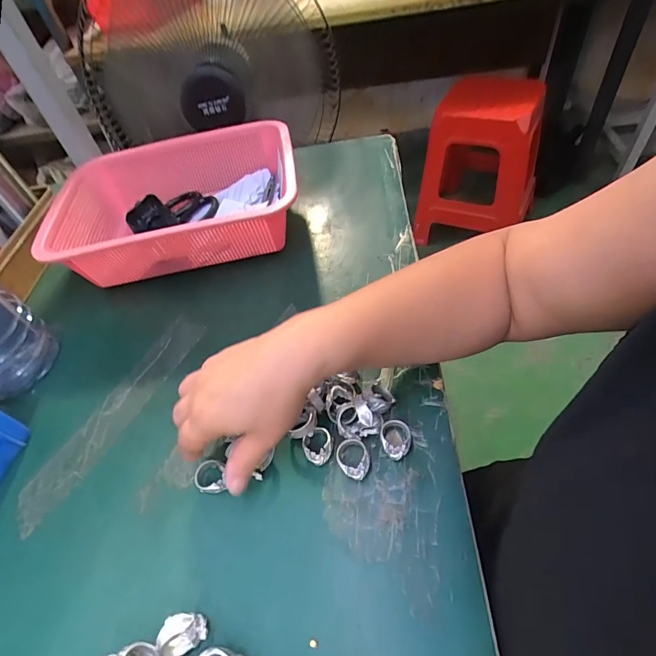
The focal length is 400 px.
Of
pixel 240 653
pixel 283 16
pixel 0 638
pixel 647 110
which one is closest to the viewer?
pixel 240 653

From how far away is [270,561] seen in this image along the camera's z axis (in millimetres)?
283

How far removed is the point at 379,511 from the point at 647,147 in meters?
2.119

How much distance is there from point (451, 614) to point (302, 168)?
570mm

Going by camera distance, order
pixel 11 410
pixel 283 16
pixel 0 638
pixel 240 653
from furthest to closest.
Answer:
pixel 283 16 → pixel 11 410 → pixel 0 638 → pixel 240 653

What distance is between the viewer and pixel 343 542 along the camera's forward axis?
0.933 feet

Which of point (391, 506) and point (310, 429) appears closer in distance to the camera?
point (391, 506)

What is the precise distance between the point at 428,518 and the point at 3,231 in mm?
621

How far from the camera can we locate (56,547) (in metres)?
0.316

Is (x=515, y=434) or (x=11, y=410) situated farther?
(x=515, y=434)

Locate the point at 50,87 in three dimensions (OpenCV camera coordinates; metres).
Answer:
(-0.339, -0.294, 0.487)

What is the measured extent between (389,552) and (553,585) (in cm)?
10.7

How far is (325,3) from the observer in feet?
3.857

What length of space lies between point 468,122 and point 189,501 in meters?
1.187

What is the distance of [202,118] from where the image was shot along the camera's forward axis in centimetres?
61.0

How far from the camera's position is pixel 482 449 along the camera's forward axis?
102.8 cm

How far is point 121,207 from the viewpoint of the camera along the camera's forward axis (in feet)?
1.886

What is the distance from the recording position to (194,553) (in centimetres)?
29.5

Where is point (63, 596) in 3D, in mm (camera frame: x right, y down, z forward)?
(-196, 199, 295)

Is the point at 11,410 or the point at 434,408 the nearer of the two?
the point at 434,408

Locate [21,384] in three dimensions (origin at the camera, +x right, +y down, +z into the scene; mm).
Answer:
(-320, 59, 416)

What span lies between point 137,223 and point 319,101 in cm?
37.5

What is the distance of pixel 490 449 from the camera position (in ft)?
3.370
